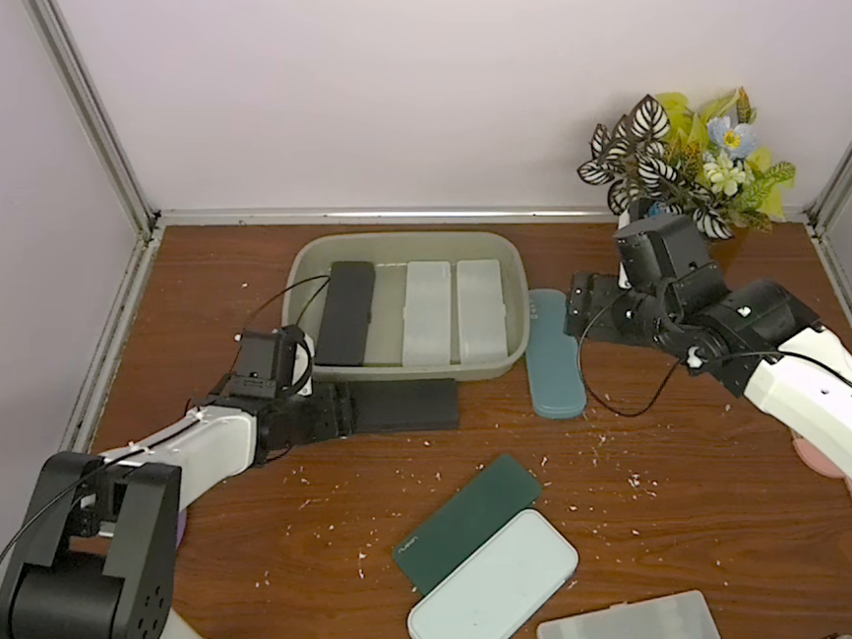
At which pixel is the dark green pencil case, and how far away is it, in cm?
(489, 504), 89.8 cm
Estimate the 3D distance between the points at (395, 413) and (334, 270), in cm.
27.7
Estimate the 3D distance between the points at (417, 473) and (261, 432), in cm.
29.7
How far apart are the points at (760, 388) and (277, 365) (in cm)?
48.6
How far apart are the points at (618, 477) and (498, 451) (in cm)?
16.0
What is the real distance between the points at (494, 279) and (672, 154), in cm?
33.1
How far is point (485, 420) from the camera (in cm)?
98.8
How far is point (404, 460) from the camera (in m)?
0.95
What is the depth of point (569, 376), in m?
1.02
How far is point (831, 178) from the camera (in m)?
1.19
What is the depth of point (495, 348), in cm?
102.2
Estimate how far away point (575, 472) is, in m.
0.94
